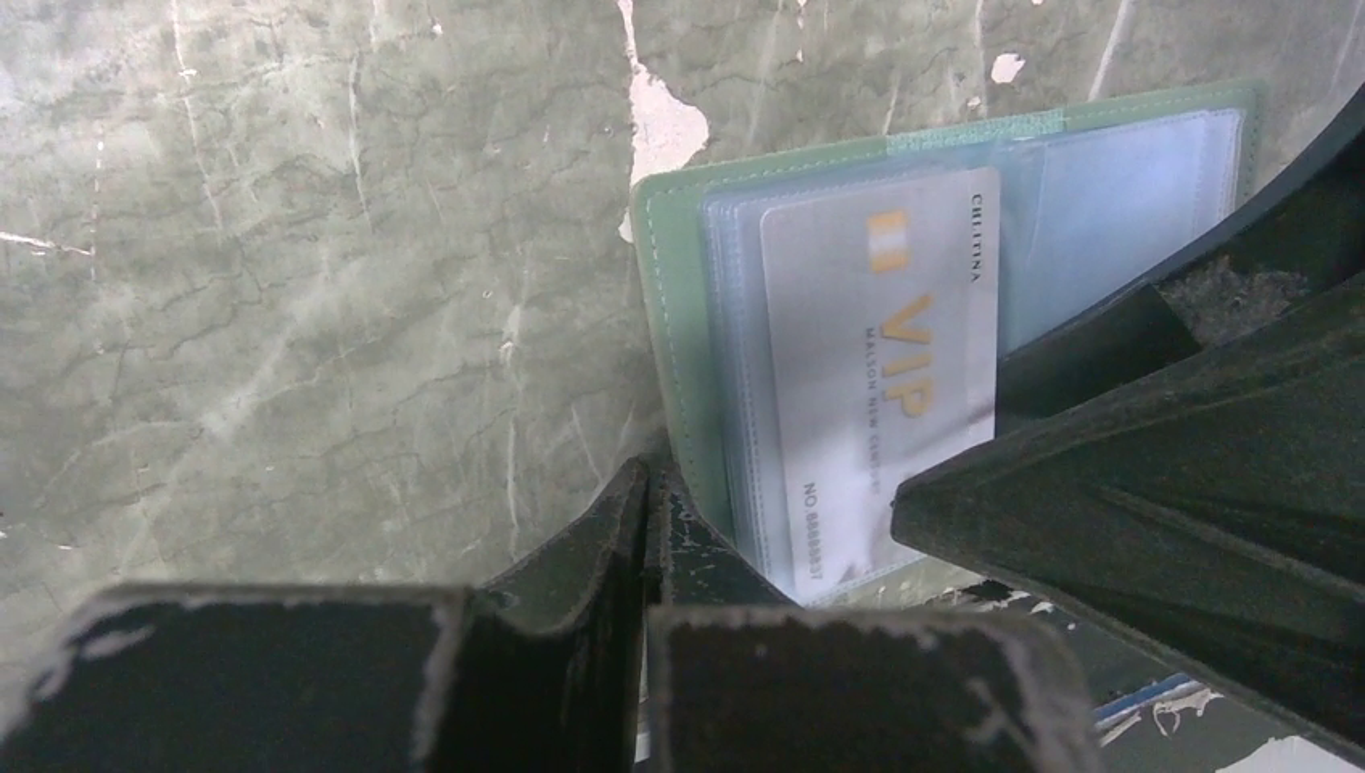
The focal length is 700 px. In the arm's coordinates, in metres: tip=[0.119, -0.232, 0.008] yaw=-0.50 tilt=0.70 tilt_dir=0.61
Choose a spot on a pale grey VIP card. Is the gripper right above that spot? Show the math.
Pale grey VIP card: at (884, 248)
Where the gripper would land: (647, 466)
Error right in the picture ≈ 0.045 m
Error up in the picture ≈ 0.047 m
Picture right, in the arm's axes = (cos(yaw), sin(yaw)) = (cos(-0.50), sin(-0.50)) = (0.878, -0.479)
Picture up, in the arm's axes = (-sin(yaw), cos(yaw)) = (0.479, 0.878)
Move = error right × picture right + error up × picture up = 0.045 × (0.878, -0.479) + 0.047 × (0.479, 0.878) = (0.062, 0.020) m
New position = tip + move = (0.119, -0.232) + (0.062, 0.020) = (0.181, -0.212) m
Length of the move = √(0.062² + 0.020²) = 0.065 m
Lined up (within 0.02 m)? 0.065 ≥ 0.02, so no
